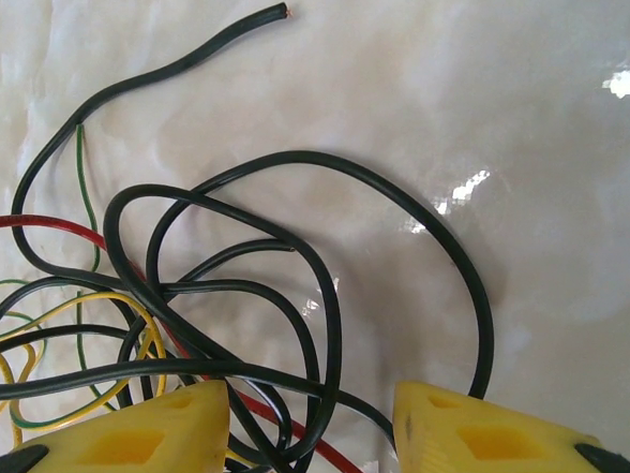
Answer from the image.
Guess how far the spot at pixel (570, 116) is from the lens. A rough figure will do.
The spot at pixel (570, 116) sits about 8 centimetres away.
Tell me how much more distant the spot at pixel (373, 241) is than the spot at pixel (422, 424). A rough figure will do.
3 centimetres behind.
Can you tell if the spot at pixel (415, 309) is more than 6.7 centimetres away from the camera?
Yes.
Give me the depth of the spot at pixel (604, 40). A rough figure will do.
About 8 centimetres from the camera.
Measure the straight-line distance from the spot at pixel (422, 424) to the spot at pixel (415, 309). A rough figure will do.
That's roughly 3 centimetres.
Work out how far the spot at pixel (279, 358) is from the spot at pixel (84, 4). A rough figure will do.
Roughly 13 centimetres in a straight line.
